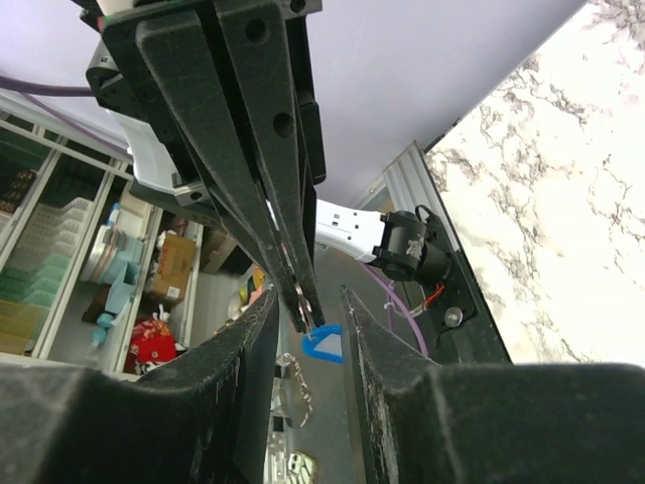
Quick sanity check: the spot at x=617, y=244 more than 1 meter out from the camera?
Nope.
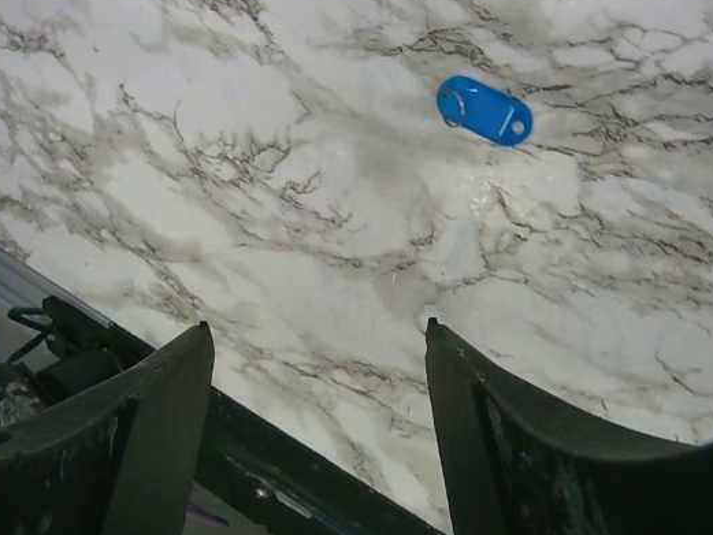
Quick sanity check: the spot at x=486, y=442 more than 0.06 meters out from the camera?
Yep.
